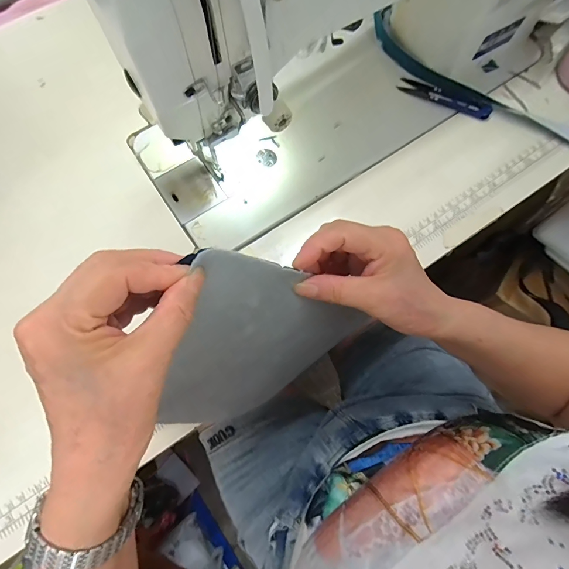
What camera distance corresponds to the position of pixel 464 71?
0.390m

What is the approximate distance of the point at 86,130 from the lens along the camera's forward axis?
1.278 feet

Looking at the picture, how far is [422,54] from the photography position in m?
0.393

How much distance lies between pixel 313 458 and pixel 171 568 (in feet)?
2.254

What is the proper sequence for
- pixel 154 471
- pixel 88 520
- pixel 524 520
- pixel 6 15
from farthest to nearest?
pixel 154 471, pixel 6 15, pixel 524 520, pixel 88 520

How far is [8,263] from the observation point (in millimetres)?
364

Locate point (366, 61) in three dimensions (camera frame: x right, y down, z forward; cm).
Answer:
(9.1, -25.0, 39.4)

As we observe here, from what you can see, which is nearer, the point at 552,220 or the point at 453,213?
the point at 453,213

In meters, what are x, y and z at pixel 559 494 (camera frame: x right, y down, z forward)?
(0.148, 0.113, 0.190)

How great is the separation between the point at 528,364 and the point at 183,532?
91.7 cm

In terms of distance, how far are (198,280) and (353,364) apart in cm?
41.9

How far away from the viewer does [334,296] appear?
0.812ft

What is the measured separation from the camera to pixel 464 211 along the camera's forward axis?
0.368 meters

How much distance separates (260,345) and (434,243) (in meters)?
0.212

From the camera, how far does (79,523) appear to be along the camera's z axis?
161 mm

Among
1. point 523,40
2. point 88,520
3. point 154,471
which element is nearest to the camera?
point 88,520

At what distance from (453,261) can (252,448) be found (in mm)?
496

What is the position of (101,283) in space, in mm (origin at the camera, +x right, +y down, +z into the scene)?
(-82, -1, 158)

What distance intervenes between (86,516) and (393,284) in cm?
21.0

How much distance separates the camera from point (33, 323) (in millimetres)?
147

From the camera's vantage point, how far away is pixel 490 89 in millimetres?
414

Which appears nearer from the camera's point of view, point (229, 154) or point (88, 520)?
point (88, 520)

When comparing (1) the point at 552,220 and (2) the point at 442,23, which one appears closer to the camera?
(2) the point at 442,23
